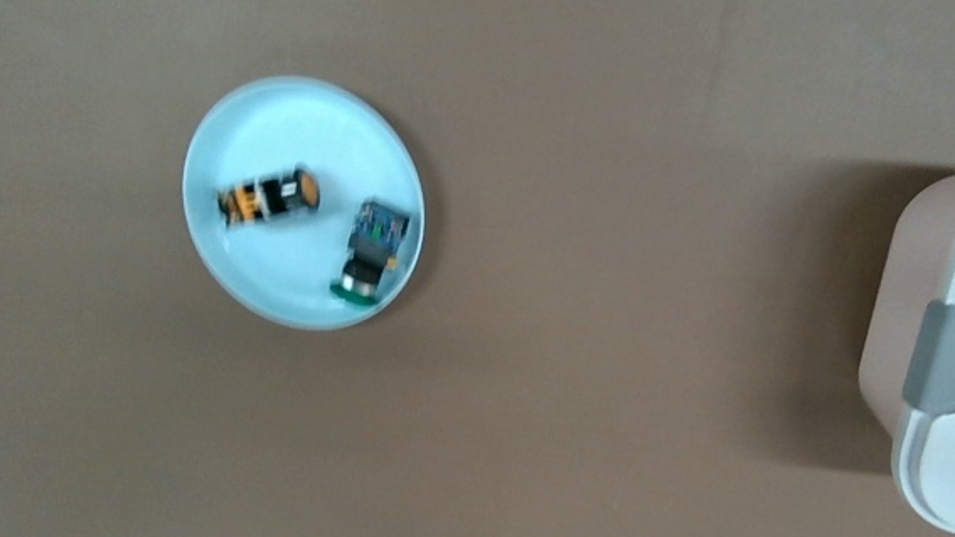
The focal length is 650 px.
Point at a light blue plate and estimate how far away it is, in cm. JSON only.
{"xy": [278, 123], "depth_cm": 48.7}
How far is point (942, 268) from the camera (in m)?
0.368
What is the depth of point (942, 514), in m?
0.402
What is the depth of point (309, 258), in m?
0.521
